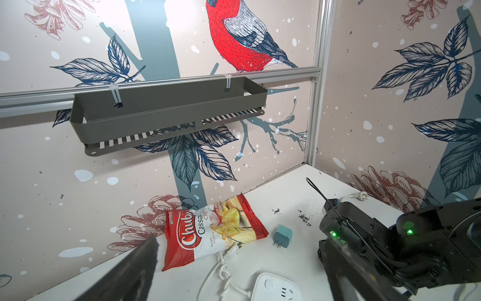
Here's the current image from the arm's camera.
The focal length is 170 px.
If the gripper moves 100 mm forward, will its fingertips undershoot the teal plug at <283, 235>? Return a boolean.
true
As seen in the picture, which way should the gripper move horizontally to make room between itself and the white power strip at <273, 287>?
left
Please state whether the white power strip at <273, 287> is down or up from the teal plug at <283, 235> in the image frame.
down
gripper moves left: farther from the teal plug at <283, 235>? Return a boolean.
true
